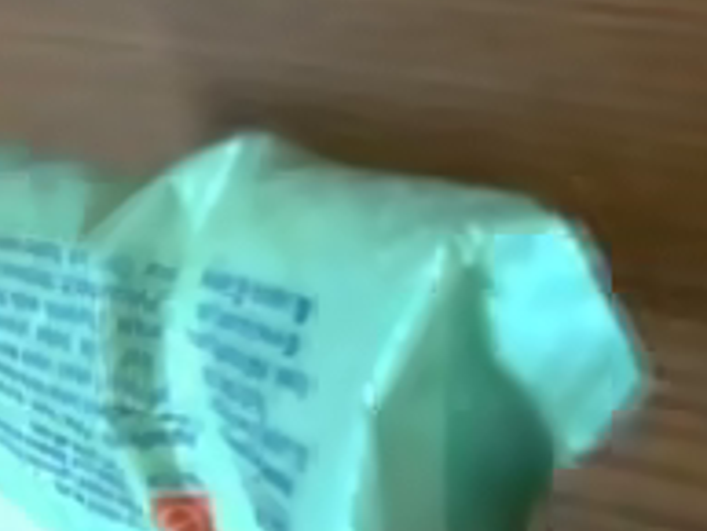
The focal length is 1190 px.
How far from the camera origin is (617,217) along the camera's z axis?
16.0 cm

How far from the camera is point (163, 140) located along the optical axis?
0.19m

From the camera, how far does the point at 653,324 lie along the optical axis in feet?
0.54

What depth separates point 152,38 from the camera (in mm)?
183

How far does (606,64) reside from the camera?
0.505 ft

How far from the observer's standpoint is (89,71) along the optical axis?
18.9 cm

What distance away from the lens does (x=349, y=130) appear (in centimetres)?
17.3

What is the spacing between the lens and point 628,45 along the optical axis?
152 millimetres
